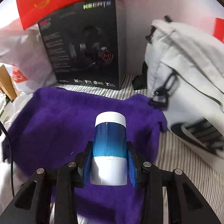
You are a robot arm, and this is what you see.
I'm trying to figure out if the spot at pixel x=92, y=85 or the spot at pixel x=176, y=60 is closer to the camera. Which? Tell me briefly.

The spot at pixel x=176, y=60 is nearer the lens.

I'm trying to figure out if the spot at pixel x=154, y=138 or the grey backpack at x=193, y=86 is closer to the camera. Which? Tell me briefly.

The grey backpack at x=193, y=86 is nearer the lens.

I'm trying to figure out if the spot at pixel x=144, y=32 or the spot at pixel x=164, y=52 is closer to the camera. Which? Tell me briefly.

The spot at pixel x=164, y=52 is nearer the lens.

